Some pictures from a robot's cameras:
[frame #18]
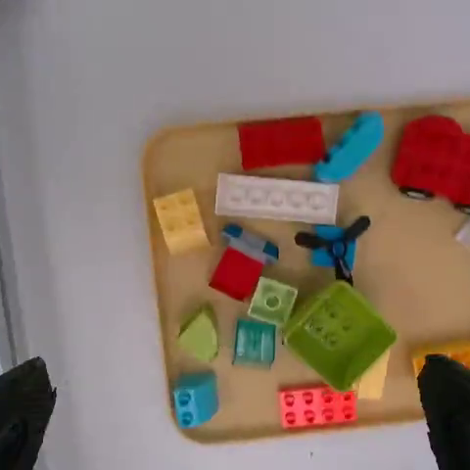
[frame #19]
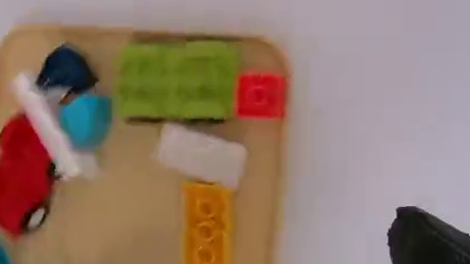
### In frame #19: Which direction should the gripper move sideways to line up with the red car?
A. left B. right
A. left

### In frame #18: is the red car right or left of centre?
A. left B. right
B. right

